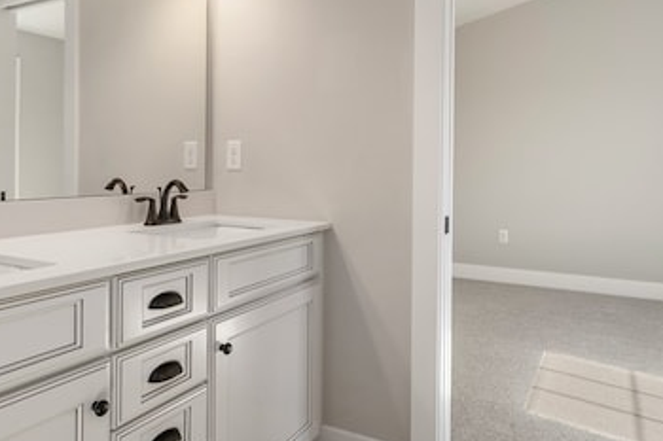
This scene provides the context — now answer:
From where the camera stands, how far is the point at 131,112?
1878mm

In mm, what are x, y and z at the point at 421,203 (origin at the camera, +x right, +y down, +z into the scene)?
(300, -66, 1755)

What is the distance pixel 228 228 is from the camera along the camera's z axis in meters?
1.98

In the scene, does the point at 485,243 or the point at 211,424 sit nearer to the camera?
the point at 211,424

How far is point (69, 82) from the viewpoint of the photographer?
1.66 metres

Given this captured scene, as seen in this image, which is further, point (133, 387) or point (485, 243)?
point (485, 243)

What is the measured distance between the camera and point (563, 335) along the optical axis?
350cm

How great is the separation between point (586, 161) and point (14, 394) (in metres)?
4.66

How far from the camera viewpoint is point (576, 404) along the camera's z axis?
2.55m

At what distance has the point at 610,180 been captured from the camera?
14.8ft

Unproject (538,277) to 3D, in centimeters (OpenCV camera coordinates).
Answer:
(187, 49, 485)

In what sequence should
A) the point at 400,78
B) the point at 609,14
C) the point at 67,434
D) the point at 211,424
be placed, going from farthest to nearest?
the point at 609,14 > the point at 400,78 > the point at 211,424 > the point at 67,434

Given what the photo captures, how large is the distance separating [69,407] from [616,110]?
15.3 feet

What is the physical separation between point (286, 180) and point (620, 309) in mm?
3278

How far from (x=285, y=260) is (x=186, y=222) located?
48 cm

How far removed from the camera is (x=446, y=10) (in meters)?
1.67

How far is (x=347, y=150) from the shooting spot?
188cm

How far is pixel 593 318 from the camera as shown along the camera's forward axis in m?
3.87

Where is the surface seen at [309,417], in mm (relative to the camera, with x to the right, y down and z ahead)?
(-82, 689, 1924)

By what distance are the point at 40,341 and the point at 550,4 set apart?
4.87 meters

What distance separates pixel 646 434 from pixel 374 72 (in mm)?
1880

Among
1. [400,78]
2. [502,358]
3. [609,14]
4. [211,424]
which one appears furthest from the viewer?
[609,14]

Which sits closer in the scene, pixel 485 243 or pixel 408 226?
pixel 408 226
